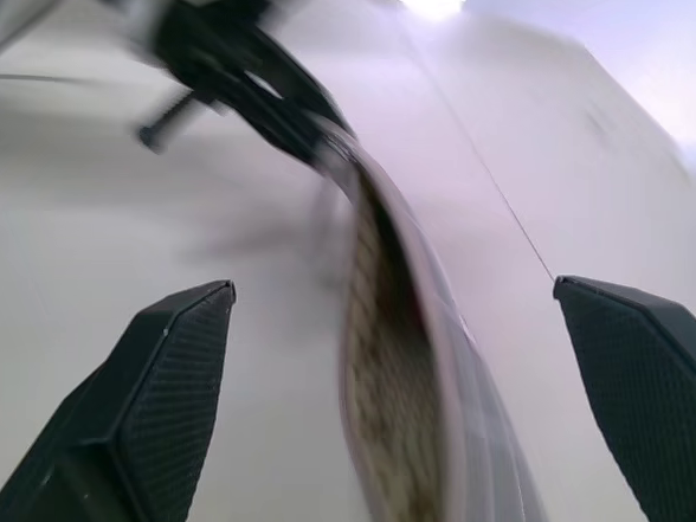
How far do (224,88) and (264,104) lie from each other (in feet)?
0.06

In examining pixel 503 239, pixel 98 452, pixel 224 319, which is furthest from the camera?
pixel 503 239

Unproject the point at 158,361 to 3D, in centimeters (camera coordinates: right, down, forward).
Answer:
(-2.7, 1.4, 6.6)

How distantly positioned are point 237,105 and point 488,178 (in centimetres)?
27.2

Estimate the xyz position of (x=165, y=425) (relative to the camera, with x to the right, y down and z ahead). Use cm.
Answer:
(-2.7, 2.4, 6.7)

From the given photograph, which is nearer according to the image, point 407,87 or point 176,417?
point 176,417

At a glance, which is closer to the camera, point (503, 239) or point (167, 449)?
point (167, 449)

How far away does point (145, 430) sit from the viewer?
0.06 meters

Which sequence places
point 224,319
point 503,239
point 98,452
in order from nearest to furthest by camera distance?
1. point 98,452
2. point 224,319
3. point 503,239

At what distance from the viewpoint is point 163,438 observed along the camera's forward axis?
0.220 feet

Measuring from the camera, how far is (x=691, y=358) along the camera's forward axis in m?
0.06

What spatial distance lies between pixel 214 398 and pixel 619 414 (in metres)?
0.07

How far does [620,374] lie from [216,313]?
0.07m

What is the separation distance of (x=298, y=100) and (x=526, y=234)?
24.5cm

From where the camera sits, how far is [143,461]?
0.202ft

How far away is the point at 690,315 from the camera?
2.81 inches

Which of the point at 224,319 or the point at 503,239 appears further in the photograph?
the point at 503,239

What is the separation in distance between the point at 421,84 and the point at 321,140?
323 mm

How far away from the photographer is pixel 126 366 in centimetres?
6.5

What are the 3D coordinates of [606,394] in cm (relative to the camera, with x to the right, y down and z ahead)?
(4.7, 2.4, 8.3)

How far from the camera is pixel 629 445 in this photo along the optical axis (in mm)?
76

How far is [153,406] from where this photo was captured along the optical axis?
0.211 ft

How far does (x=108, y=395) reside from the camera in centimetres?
6.1
